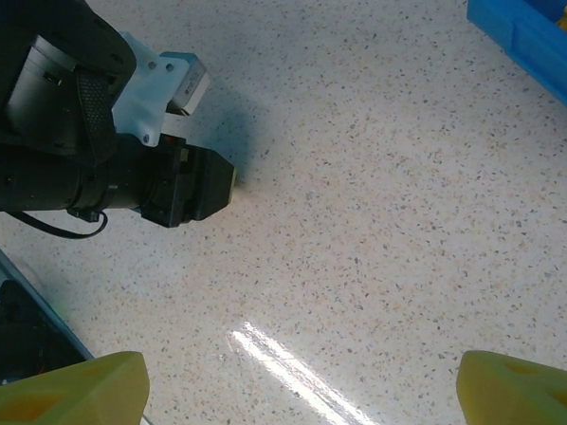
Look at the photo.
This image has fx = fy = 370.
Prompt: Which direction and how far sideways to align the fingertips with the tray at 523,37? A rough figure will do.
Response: Right by 14 cm

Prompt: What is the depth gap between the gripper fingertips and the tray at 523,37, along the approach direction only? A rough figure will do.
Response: Approximately 20 cm

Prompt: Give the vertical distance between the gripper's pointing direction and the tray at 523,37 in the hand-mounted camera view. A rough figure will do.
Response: Up by 8 cm

